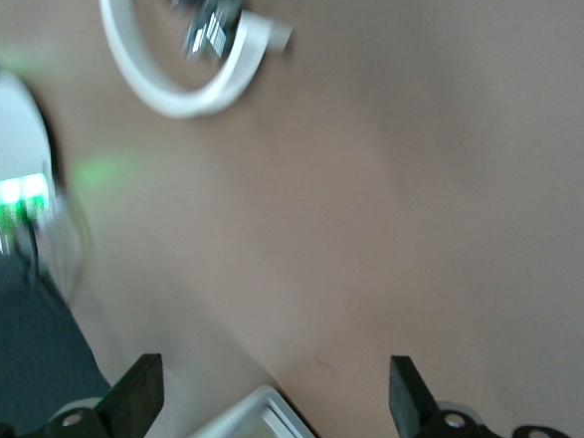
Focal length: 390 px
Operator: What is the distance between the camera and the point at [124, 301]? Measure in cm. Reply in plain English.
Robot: In camera coordinates, the point at [124, 301] has a depth of 52.6 centimeters.
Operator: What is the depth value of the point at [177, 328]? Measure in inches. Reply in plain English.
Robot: The point at [177, 328] lies at roughly 18.5 inches from the camera.
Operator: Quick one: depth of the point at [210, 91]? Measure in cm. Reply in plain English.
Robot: The point at [210, 91] has a depth from the camera of 28.7 centimeters.
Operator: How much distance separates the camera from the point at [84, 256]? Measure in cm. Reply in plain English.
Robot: The camera is separated from the point at [84, 256] by 55.4 centimeters.
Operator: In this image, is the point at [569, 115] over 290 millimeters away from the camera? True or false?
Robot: False.
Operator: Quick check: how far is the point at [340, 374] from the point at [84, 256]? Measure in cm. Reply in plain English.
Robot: A straight line from the point at [340, 374] to the point at [84, 256] would be 41.3 centimeters long.
